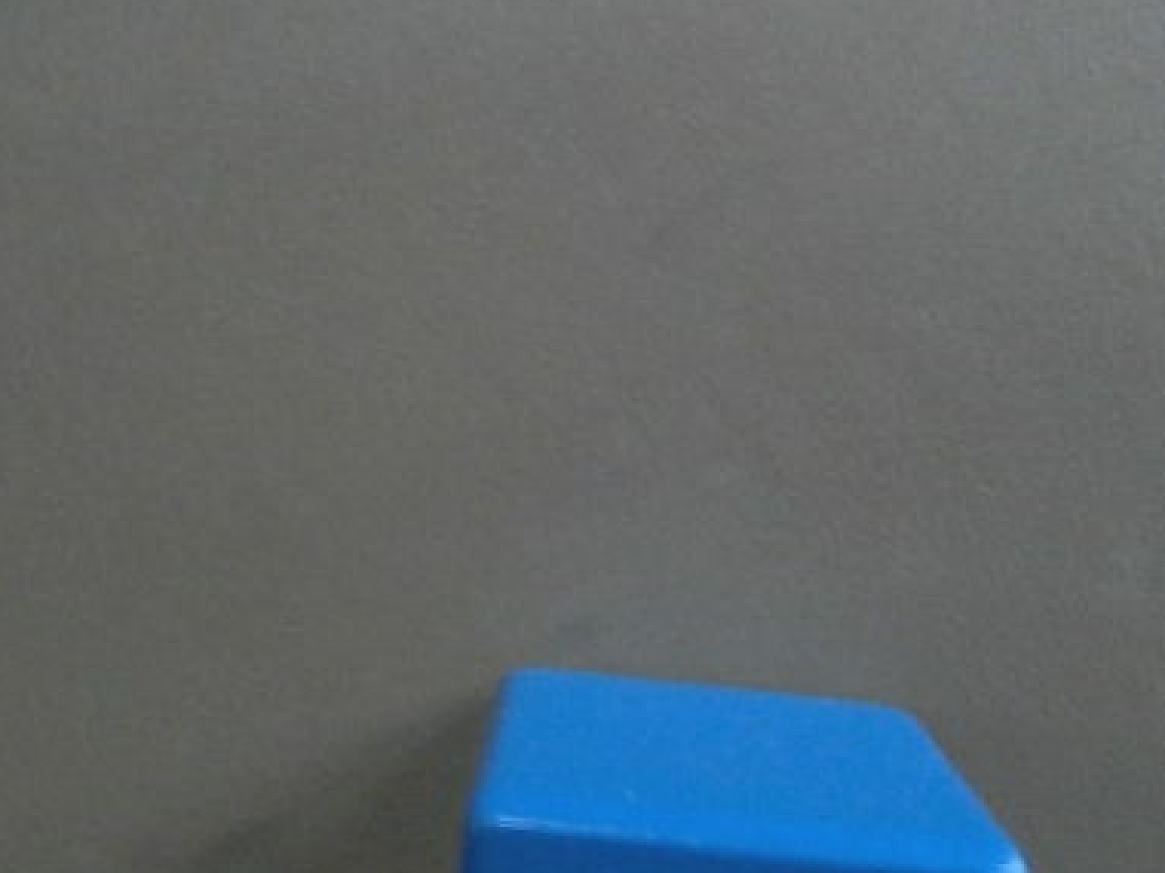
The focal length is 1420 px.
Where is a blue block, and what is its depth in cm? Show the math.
Location: (694, 834)
Opposite edges: (470, 828), (997, 828)
Span in the image = 997 - 470 = 527 px
True span ≈ 4.9 cm
Depth = focal length · true span / span in the image = 1420 · 4.9 / 527 = 13.2 cm
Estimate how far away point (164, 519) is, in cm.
17.3
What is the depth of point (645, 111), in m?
0.177
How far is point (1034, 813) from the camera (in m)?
0.173
